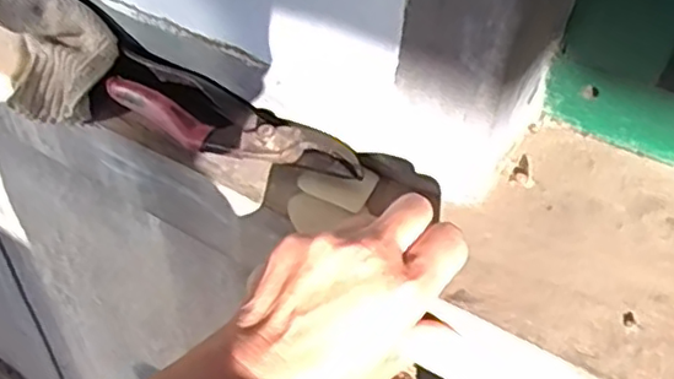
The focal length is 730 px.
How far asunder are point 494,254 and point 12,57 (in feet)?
1.20

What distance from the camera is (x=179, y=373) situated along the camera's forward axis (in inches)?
13.00

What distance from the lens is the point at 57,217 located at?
73.7cm

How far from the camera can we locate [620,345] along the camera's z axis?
14.18 inches

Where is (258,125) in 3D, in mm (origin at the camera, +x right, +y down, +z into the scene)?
(-47, -37, 439)

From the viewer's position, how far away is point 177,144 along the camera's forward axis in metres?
0.45

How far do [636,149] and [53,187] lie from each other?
1.676ft

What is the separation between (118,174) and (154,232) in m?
0.14

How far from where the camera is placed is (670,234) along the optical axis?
40.5 centimetres

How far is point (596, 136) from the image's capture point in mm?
452

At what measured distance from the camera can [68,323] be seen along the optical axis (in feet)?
3.14

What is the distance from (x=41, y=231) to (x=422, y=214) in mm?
559

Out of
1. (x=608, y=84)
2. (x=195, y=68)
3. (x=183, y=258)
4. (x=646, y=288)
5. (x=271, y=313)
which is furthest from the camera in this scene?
(x=183, y=258)

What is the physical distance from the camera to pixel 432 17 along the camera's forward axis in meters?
0.35

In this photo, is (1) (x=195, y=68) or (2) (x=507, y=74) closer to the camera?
(2) (x=507, y=74)

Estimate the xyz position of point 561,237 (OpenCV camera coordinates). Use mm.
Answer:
(119, 27, 407)

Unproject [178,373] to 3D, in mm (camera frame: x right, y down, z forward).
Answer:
(-74, 86, 331)

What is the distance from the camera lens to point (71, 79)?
468 mm

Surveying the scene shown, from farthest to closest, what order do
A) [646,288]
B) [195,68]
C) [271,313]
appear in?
[195,68] > [646,288] > [271,313]

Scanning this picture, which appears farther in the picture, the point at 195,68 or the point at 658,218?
the point at 195,68

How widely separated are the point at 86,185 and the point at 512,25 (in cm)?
43.8

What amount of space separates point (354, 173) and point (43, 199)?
43.3 cm

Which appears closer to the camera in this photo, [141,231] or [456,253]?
[456,253]
